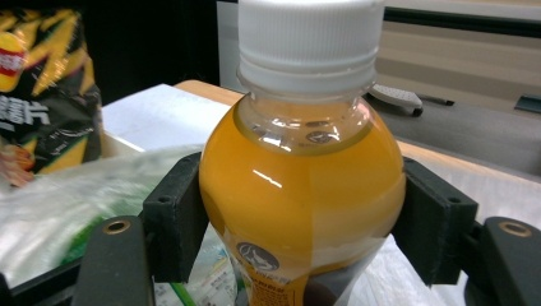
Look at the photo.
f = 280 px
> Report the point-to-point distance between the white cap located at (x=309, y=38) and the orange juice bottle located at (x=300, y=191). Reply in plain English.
Close to 33 millimetres.
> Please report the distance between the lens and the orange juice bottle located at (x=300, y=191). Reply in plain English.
64 millimetres.
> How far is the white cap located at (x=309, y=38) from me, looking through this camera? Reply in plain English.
Looks like 53 millimetres.
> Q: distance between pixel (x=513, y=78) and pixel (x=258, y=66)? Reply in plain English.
Roughly 1431 millimetres in a straight line.
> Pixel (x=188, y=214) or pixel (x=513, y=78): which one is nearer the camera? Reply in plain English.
Pretty sure it's pixel (x=188, y=214).
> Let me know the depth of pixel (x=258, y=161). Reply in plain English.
Roughly 67 millimetres from the viewpoint.
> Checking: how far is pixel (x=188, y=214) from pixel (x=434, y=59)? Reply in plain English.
Roughly 1417 millimetres.
